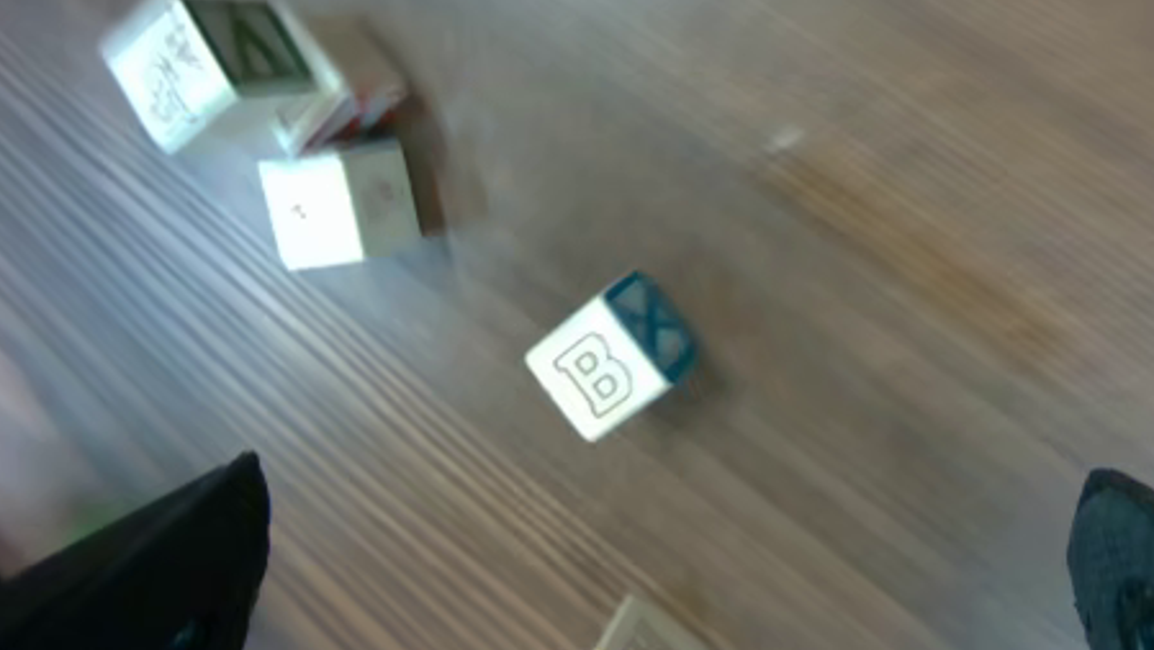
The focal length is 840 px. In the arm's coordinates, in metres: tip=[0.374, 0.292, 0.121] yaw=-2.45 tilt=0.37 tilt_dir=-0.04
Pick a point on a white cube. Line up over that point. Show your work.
White cube: at (337, 191)
Spot straight below the gripper: (816, 244)
Error right in the picture ≈ -0.130 m
Error up in the picture ≈ 0.011 m
Picture right, in the arm's axes = (cos(yaw), sin(yaw)) = (cos(-2.45), sin(-2.45)) = (-0.770, -0.638)
Picture up, in the arm's axes = (-sin(yaw), cos(yaw)) = (0.638, -0.770)
Move = error right × picture right + error up × picture up = -0.130 × (-0.770, -0.638) + 0.011 × (0.638, -0.770) = (0.107, 0.074) m
Target = tip + move = (0.374, 0.292) + (0.107, 0.074) = (0.481, 0.366) m
Distance to move = √(0.107² + 0.074²) = 0.130 m
Lined up to begin with (within 0.02 m)? 0.130 ≥ 0.02, so no
